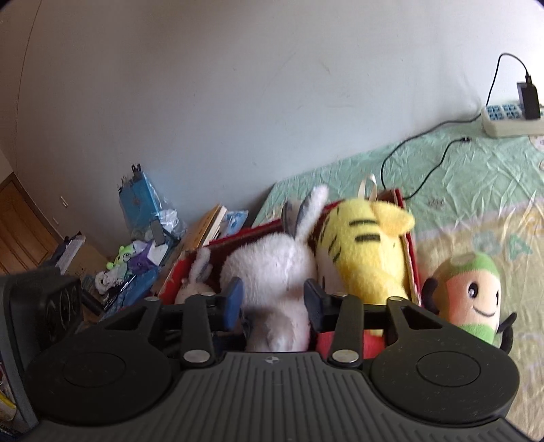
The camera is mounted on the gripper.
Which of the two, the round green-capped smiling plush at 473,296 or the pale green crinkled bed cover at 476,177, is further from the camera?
pale green crinkled bed cover
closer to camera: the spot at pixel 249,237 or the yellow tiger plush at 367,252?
yellow tiger plush at 367,252
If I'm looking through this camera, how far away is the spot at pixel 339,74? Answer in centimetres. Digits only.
46.2
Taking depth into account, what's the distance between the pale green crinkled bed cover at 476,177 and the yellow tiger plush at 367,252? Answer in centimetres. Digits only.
32.3
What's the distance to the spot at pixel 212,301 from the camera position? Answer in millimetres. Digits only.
96
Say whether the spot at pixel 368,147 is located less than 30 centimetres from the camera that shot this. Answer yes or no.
no
